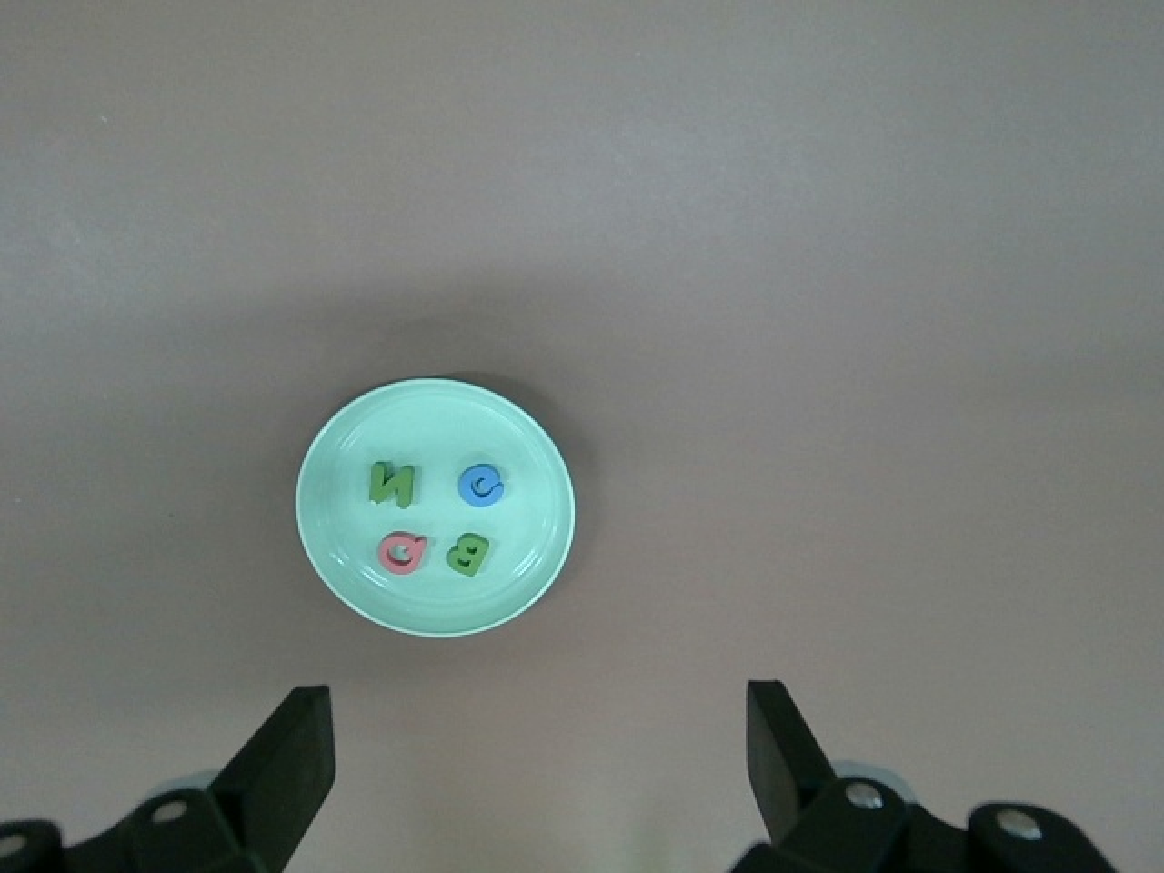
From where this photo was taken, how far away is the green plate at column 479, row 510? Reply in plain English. The z-distance from the camera to the green plate at column 479, row 510 is 0.529 m.
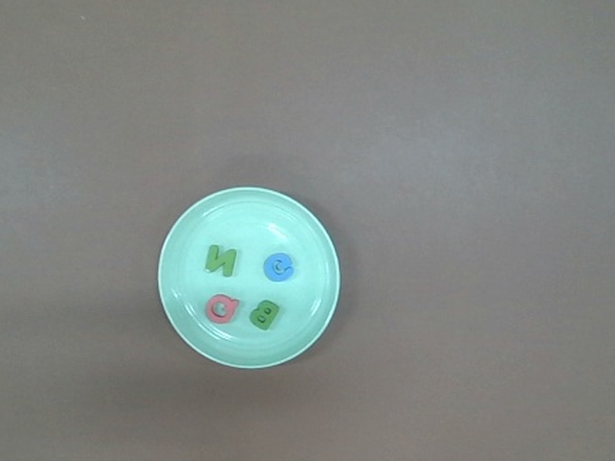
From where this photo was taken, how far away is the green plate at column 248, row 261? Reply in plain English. The z-distance from the camera to the green plate at column 248, row 261 is 0.596 m.
